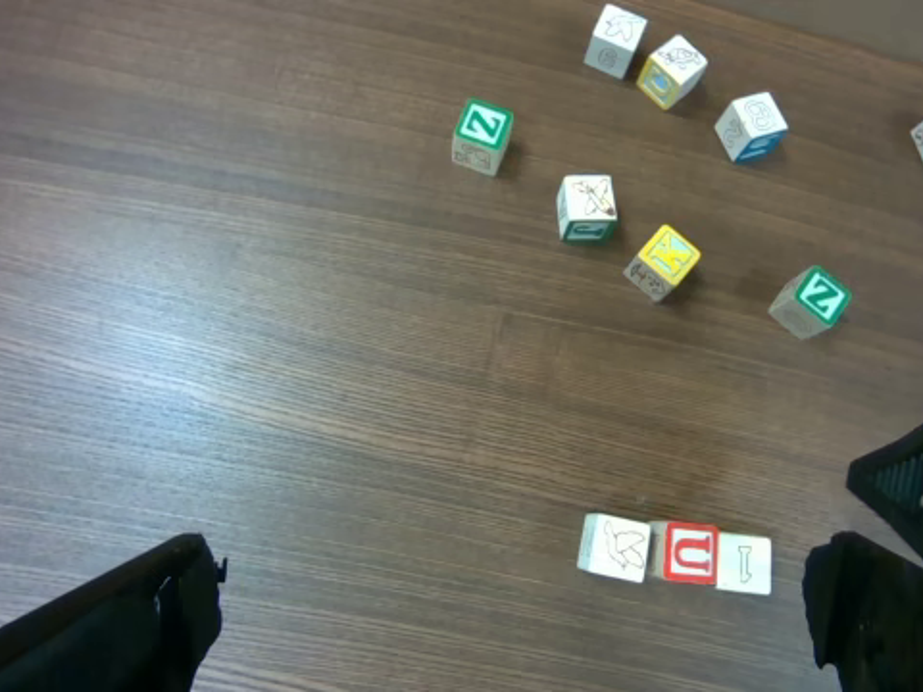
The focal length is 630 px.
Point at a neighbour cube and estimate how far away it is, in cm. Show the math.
Location: (485, 125)
Edge pixels: (471, 167), (492, 105)
Apparent span = sqrt((492 - 471)**2 + (167 - 105)**2) = 65 px
True span ~ 4.0 cm
Depth = focal length * true span / apparent span = 630 * 4.0 / 65 = 38.8 cm
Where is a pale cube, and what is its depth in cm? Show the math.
Location: (612, 64)
Edge pixels: (592, 32), (635, 50)
Apparent span = sqrt((635 - 592)**2 + (50 - 32)**2) = 47 px
True span ~ 3.1 cm
Depth = focal length * true span / apparent span = 630 * 3.1 / 47 = 41.6 cm
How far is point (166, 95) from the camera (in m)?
0.40
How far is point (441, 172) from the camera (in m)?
0.40
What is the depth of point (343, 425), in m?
0.35
